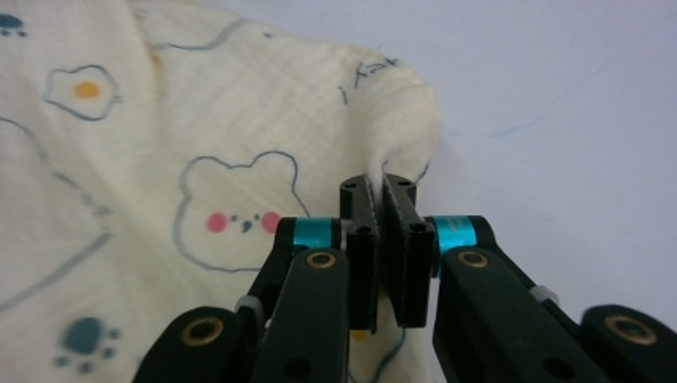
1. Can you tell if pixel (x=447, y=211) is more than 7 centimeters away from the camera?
Yes
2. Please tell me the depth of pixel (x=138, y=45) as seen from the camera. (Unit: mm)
I'd say 167 millimeters.
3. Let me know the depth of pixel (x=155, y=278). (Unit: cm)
About 10.7 centimeters.
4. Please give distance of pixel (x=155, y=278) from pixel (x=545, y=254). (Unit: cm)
I get 13.2 centimeters.
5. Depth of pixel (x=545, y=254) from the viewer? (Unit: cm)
About 12.4 centimeters.
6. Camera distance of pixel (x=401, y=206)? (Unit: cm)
Somewhere near 8.3 centimeters.
